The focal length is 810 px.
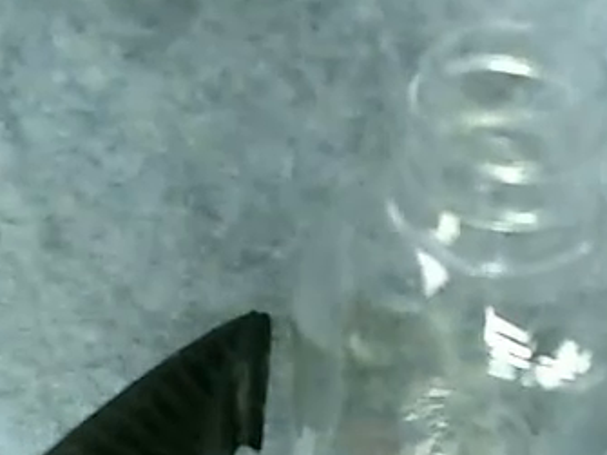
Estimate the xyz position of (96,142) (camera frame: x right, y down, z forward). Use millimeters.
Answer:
(-28, -11, 110)

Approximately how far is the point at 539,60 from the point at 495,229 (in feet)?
0.076

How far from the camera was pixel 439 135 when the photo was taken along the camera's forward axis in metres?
0.103

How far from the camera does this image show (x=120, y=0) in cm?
9.5

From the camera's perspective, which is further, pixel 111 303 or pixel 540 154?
pixel 111 303

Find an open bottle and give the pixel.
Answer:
(468, 379)

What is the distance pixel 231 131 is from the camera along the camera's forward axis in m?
0.106

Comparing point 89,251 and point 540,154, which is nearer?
point 540,154

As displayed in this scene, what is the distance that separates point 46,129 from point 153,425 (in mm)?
41

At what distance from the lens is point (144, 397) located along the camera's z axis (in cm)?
10.5

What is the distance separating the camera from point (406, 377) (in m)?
0.128

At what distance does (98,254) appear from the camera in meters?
0.124

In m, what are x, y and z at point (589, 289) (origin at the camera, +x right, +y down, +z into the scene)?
(0.039, 0.008, 0.111)

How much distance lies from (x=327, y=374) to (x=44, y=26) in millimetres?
67

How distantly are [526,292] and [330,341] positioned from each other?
0.101ft

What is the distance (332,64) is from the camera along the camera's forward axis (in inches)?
3.84

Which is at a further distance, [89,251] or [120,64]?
[89,251]

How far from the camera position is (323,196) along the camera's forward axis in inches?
4.42
